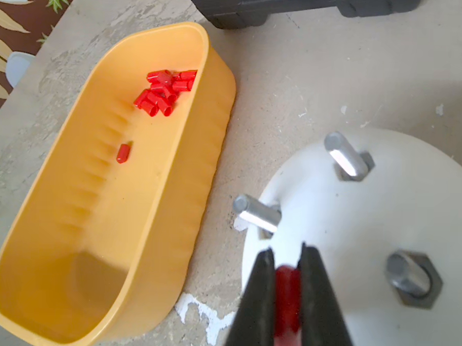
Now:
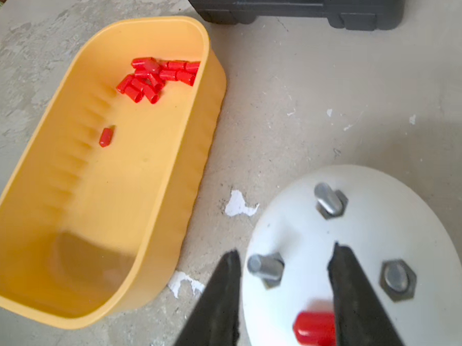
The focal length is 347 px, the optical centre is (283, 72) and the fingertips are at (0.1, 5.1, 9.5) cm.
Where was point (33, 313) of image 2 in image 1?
[31, 337]
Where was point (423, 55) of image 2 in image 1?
[449, 35]
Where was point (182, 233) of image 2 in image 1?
[188, 251]
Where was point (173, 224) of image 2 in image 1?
[177, 240]
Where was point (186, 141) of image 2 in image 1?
[185, 146]
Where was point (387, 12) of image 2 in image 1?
out of view
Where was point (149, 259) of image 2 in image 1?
[145, 274]
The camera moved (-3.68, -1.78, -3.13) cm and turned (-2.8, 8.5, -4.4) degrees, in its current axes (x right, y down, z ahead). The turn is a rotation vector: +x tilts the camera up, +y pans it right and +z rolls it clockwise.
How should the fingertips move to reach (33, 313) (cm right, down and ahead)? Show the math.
Match in image 1: (31, 337)
Lens distortion: small
Corrected for the turn = (31, 337) rotated by (2.8, -8.5, 4.4) degrees = (-68, 321)
Parallax in x = -68 − 33 = -101 px
Pixels from centre = -68 − 283 = -351 px
Depth = (focal length × move right − pixels from centre × move ahead) / parallax = (347 × (-3.68) − (-351) × (-3.13)) / (-101) = (-1276.96 − 1098.63) / (-101) = -2375.59 / (-101) = 23.5 cm
Right of the camera ≈ -17.0 cm
Down from the camera ≈ 15.3 cm
From the fingertips = (right, down, depth) − fingertips = (-17.0, 15.3, 23.5) − (0.1, 5.1, 9.5) = (-17.1, 10.2, 14.0) cm
Between the fingers? no
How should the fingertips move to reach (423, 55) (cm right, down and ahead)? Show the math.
Match in image 1: (449, 35)
Lens distortion: small
Corrected for the turn = (449, 35) rotated by (2.8, -8.5, 4.4) degrees = (393, 31)
Parallax in x = 393 − 423 = -30 px
Pixels from centre = 393 − 283 = 110 px
Depth = (focal length × move right − pixels from centre × move ahead) / parallax = (347 × (-3.68) − 110 × (-3.13)) / (-30) = (-1276.96 − (-344.3)) / (-30) = -932.66 / (-30) = 31.1 cm
Right of the camera = (x − centre x) × depth / focal length = (423 − 283) × 31.1 / 347 = 12.5 cm
Down from the camera = (y − centre y) × depth / focal length = (55 − 72) × 31.1 / 347 = -1.5 cm
From the fingertips = (right, down, depth) − fingertips = (12.5, -1.5, 31.1) − (0.1, 5.1, 9.5) = (12.4, -6.6, 21.6) cm
Between the fingers? no
